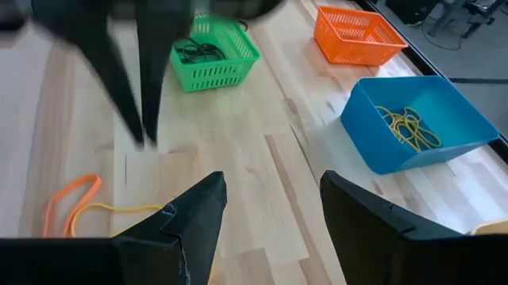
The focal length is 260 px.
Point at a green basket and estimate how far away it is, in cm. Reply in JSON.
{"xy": [210, 74], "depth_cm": 33.4}
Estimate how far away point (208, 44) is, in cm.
41.1
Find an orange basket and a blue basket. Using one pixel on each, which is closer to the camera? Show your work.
Orange basket: at (355, 28), depth ≈ 53.9 cm
Blue basket: at (425, 93), depth ≈ 42.8 cm
Depths: 42.8 < 53.9
Closer to the camera: blue basket
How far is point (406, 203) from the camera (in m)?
0.328
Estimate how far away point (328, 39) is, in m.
0.466
